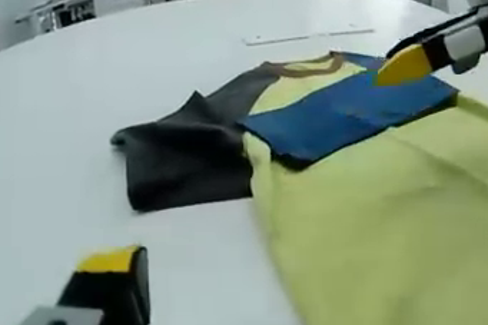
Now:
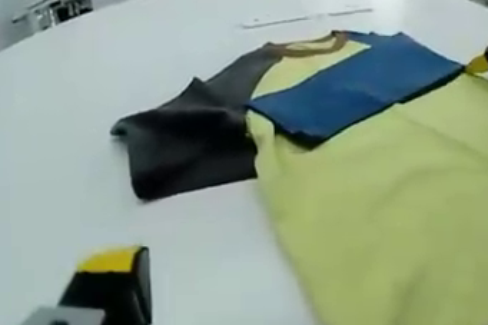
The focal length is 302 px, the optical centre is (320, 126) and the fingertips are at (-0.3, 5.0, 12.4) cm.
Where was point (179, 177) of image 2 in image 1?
[176, 191]
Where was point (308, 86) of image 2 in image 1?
[303, 106]
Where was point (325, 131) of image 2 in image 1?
[319, 152]
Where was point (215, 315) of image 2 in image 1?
out of view
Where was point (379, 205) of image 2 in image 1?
[371, 226]
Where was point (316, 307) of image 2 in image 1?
out of view
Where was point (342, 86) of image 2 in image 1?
[337, 108]
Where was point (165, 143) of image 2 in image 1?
[163, 157]
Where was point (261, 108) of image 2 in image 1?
[257, 129]
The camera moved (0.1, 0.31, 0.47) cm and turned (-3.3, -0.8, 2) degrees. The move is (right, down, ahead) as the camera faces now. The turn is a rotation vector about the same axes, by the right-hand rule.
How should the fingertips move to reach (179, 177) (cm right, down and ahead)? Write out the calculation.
Match in image 1: (176, 191)
Lens distortion: too large to triangulate
Depth by eye: about 24.4 cm
Right of the camera: about -12.5 cm
Down from the camera: about 4.5 cm
Offset = (right, down, depth) - fingertips = (-12.5, 4.5, 24.4) - (-0.3, 5.0, 12.4) = (-12.2, -0.5, 12.0) cm
If I closed now, would that point be between the fingertips? no
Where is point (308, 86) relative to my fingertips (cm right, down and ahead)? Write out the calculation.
Match in image 1: (303, 106)
Lens distortion: small
Without the rotation = (303, 106) rotated by (3.3, 0.8, -2) degrees = (306, 89)
Parallax in y = 89 - 86 = 3 px, too small to triangulate
Depth by eye: about 35.6 cm
Right of the camera = (x - centre x) * depth / focal length = (308 - 320) * 35.6 / 302 = -1.4 cm
Down from the camera = (y - centre y) * depth / focal length = (86 - 126) * 35.6 / 302 = -4.7 cm
Offset = (right, down, depth) - fingertips = (-1.4, -4.7, 35.6) - (-0.3, 5.0, 12.4) = (-1.1, -9.7, 23.2) cm
If I closed now, would that point be between the fingertips? no
